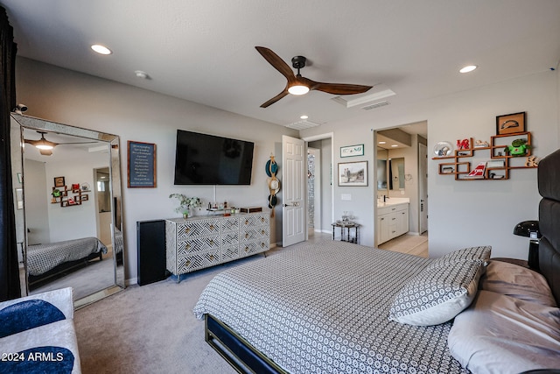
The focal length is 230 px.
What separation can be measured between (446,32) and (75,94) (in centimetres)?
383

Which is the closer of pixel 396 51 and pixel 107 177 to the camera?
pixel 396 51

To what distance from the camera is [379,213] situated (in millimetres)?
4484

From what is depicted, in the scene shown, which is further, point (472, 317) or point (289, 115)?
point (289, 115)

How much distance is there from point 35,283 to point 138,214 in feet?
3.75

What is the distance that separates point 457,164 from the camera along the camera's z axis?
10.3 ft

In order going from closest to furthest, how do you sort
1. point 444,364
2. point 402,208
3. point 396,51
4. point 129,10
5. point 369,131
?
point 444,364, point 129,10, point 396,51, point 369,131, point 402,208

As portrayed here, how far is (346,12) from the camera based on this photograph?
1.72 metres

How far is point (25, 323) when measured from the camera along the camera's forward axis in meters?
1.32

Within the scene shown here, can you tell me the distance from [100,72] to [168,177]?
4.76 ft

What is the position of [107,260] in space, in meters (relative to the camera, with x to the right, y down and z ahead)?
(-2.13, 0.91, 2.81)

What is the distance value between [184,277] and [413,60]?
389 cm

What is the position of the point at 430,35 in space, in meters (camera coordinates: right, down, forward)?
(1.30, -1.31, 1.97)

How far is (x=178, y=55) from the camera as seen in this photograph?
227 centimetres

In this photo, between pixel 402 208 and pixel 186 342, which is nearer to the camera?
pixel 186 342

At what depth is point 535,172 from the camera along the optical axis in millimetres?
2641

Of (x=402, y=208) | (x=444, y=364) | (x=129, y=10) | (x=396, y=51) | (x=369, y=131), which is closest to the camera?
(x=444, y=364)

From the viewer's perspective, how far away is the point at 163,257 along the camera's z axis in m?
3.14

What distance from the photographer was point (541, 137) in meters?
2.62

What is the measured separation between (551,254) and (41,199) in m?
4.01

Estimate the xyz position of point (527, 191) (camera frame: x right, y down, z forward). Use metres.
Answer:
(2.92, 0.05, 2.70)

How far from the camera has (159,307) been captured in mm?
2436

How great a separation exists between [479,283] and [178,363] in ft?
6.78
